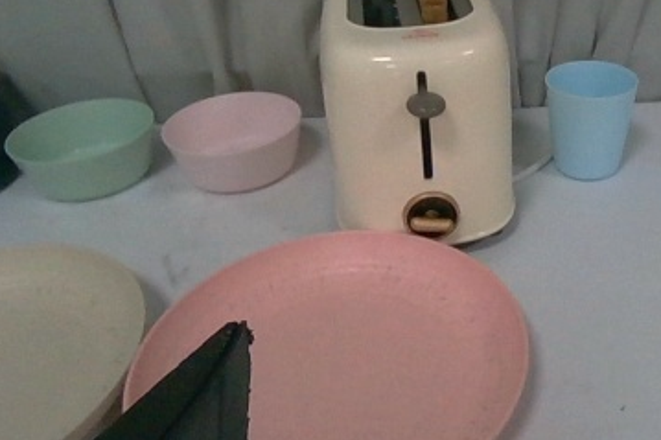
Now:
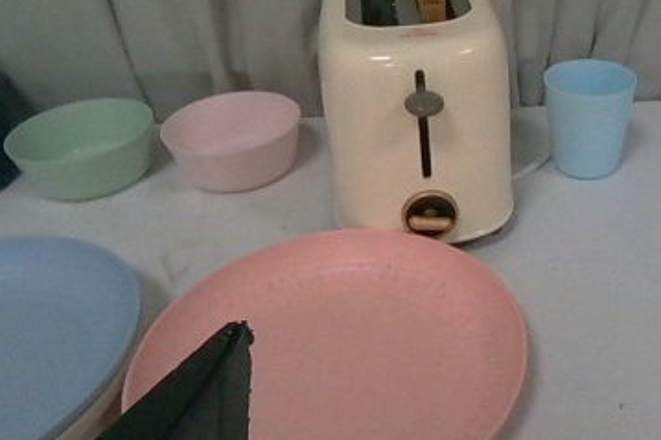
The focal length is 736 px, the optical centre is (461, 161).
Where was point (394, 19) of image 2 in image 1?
[396, 20]
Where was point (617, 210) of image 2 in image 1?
[618, 212]
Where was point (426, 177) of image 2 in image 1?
[427, 178]
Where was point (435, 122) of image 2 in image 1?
[437, 123]
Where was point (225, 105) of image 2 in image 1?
[226, 106]
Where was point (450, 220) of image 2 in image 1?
[451, 221]
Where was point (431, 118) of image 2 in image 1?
[433, 119]
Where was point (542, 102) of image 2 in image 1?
[543, 103]
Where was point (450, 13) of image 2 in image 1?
[451, 14]
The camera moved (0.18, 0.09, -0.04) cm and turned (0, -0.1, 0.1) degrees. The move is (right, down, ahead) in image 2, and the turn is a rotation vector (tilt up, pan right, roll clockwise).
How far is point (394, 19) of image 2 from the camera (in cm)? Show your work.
Same point in image 1: (396, 20)
Lens distortion: small
With the camera's turn undone = (396, 20) rotated by (0, 0.1, -0.1) degrees = (397, 20)
Shift in x = 397 - 394 = 3 px, too small to triangulate
Depth by eye ≈ 54.2 cm
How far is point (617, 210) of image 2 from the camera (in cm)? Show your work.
Same point in image 1: (618, 212)
Lens distortion: small
With the camera's turn undone = (618, 212) rotated by (0, 0.1, -0.1) degrees = (619, 212)
Shift in x = 619 - 617 = 2 px, too small to triangulate
Depth by eye ≈ 59.7 cm
